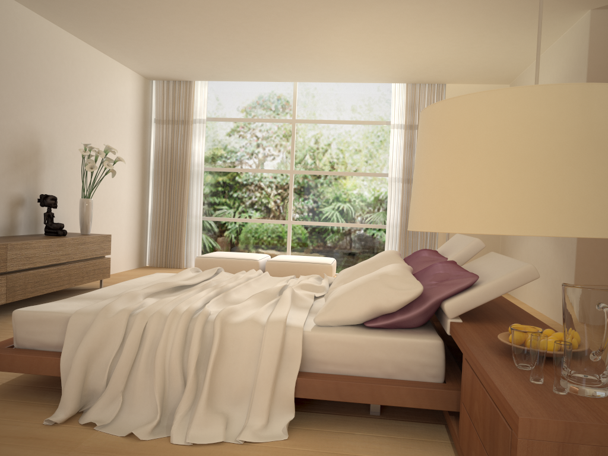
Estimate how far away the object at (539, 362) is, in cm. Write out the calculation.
Opposite edges: (539, 333), (537, 384)
Physical span: about 16.2 cm
Span in the image = sqrt((539 - 537)^2 + (384 - 333)^2) = 51 px
Focal length: about 530 px
Distance from the camera = focal length * physical span / span in the image = 530 * 16.2 / 51 = 168.4 cm
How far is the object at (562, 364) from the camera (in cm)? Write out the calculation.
Opposite edges: (564, 341), (558, 394)
Physical span: about 16.2 cm
Span in the image = sqrt((564 - 558)^2 + (394 - 341)^2) = 53 px
Distance from the camera = focal length * physical span / span in the image = 530 * 16.2 / 53 = 162.0 cm
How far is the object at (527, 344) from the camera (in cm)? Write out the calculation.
Opposite edges: (525, 325), (525, 370)
Physical span: about 15.8 cm
Span in the image = 370 - 325 = 45 px
Distance from the camera = focal length * physical span / span in the image = 530 * 15.8 / 45 = 186.1 cm
